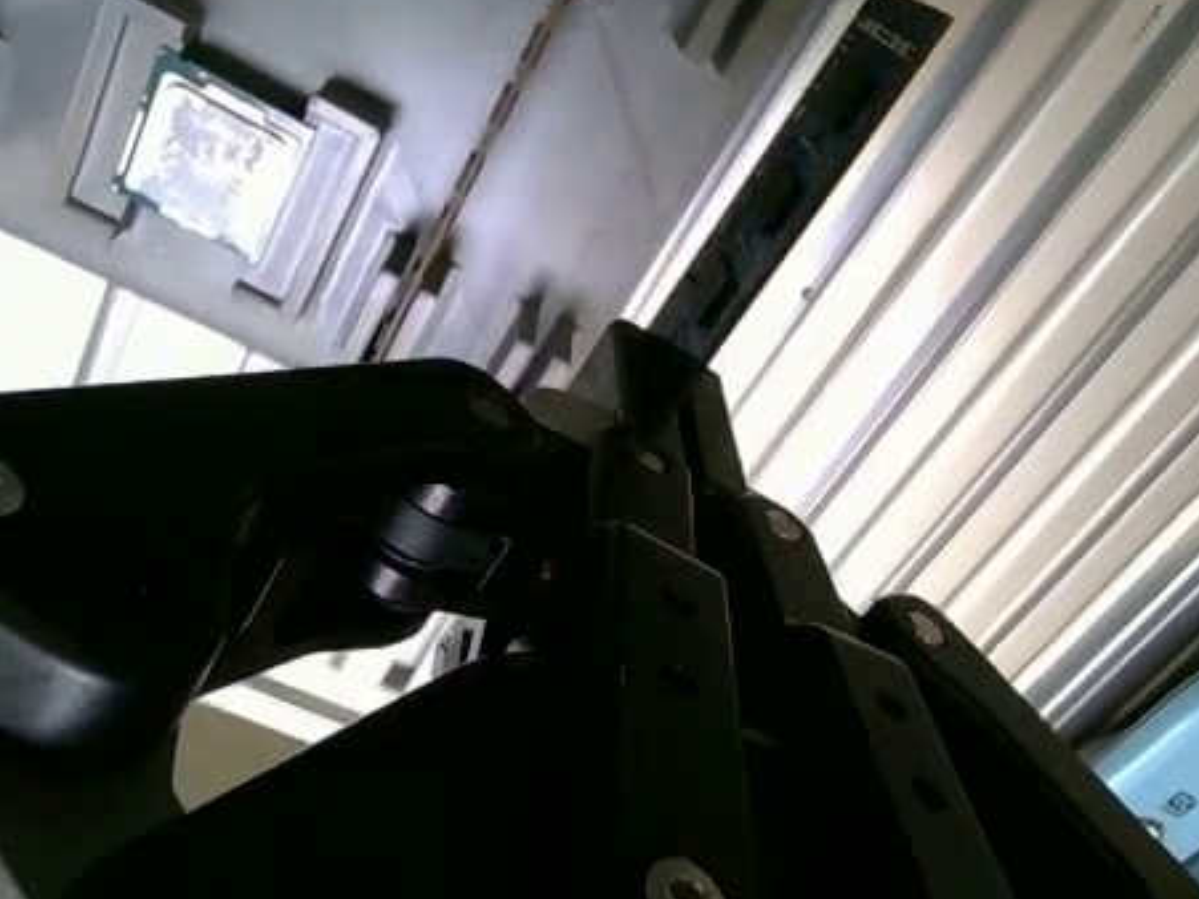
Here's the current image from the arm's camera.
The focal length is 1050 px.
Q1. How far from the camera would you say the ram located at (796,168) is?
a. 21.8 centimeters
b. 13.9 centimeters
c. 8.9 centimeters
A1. b.

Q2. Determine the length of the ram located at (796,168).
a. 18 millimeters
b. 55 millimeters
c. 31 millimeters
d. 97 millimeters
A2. b.

